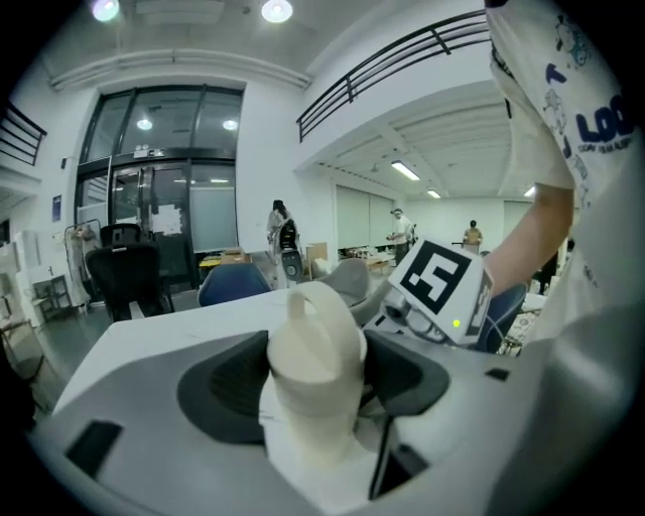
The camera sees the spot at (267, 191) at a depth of 2.8 meters.
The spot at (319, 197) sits 3.5 meters from the camera.
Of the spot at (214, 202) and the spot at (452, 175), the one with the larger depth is the spot at (452, 175).
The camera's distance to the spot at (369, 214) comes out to 4.7 meters.
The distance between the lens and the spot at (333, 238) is 3.9 meters.
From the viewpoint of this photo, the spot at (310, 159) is 2.5 meters away.
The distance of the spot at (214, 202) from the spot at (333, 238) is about 2.8 meters.
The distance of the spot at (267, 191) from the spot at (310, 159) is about 1.0 meters.
